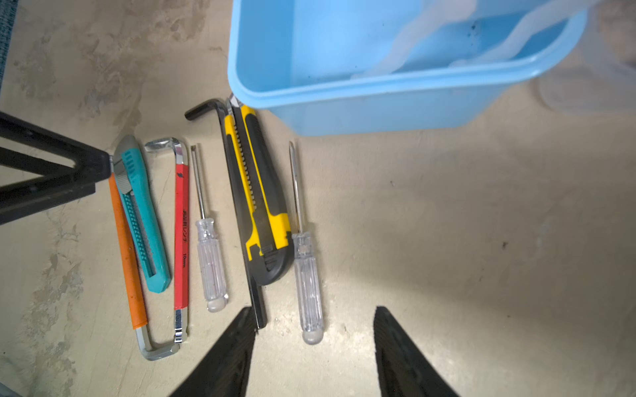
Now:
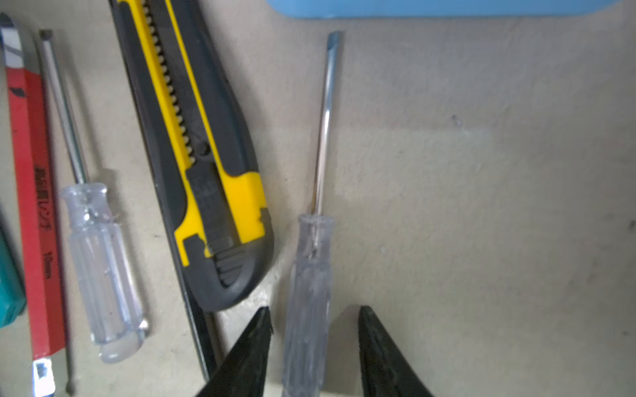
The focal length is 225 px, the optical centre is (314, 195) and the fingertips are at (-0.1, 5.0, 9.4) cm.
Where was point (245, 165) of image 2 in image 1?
[279, 209]
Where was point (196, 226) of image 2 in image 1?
[256, 240]
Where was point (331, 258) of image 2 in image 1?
[324, 260]
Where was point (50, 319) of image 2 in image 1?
[183, 289]
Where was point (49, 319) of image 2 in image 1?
[182, 289]
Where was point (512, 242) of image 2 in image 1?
[429, 253]
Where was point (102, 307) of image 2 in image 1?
[209, 281]
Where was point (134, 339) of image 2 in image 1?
[222, 301]
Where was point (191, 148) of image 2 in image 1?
[255, 201]
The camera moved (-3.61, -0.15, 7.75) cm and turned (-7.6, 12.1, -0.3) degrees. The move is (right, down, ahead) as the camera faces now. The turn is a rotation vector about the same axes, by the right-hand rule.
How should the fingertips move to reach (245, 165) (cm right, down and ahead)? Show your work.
Match in image 1: (279, 209)
Lens distortion: small
Without the rotation = (279, 209) rotated by (7.6, -12.1, 0.3) degrees = (228, 179)
Parallax in x = 228 - 245 = -17 px
Pixels from centre = 228 - 314 = -86 px
Depth = (focal length * move right - pixels from centre * move ahead) / parallax = (225 * (-3.61) - (-86) * 7.75) / (-17) = (-812.25 - (-666.5)) / (-17) = -145.75 / (-17) = 8.6 cm
Right of the camera = (x - centre x) * depth / focal length = (245 - 314) * 8.6 / 225 = -2.6 cm
Down from the camera = (y - centre y) * depth / focal length = (165 - 195) * 8.6 / 225 = -1.1 cm
From the fingertips = (right, down, depth) - fingertips = (-2.6, -1.1, 8.6) - (-0.1, 5.0, 9.4) = (-2.5, -6.1, -0.8) cm
Is that point where the fingertips would close? no
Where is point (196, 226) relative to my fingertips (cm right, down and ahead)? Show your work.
Match in image 1: (256, 240)
Lens distortion: small, but non-square pixels can throw off triangulation
Estimated depth ≈ 8.6 cm
Right of the camera = (x - centre x) * depth / focal length = (196 - 314) * 8.6 / 225 = -4.5 cm
Down from the camera = (y - centre y) * depth / focal length = (226 - 195) * 8.6 / 225 = 1.2 cm
From the fingertips = (right, down, depth) - fingertips = (-4.5, 1.2, 8.6) - (-0.1, 5.0, 9.4) = (-4.4, -3.8, -0.8) cm
Is that point where the fingertips would close? no
